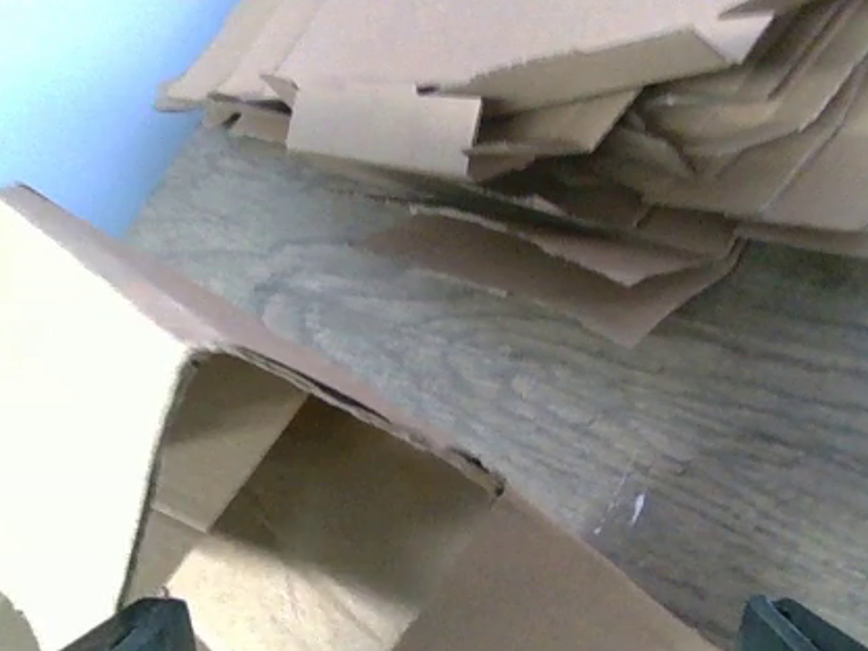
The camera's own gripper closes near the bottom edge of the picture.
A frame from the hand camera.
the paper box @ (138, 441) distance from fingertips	4 cm
